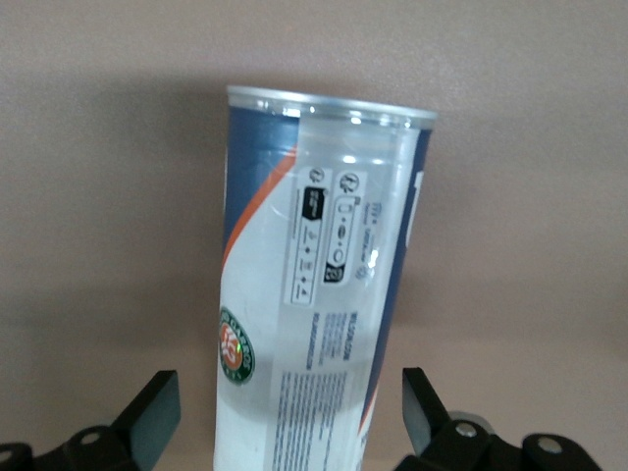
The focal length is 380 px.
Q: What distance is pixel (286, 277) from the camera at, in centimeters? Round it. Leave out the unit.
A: 12
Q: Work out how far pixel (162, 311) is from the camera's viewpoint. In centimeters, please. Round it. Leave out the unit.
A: 21
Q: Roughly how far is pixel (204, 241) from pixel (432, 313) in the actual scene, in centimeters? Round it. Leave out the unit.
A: 13
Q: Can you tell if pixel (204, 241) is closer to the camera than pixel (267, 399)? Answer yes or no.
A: No
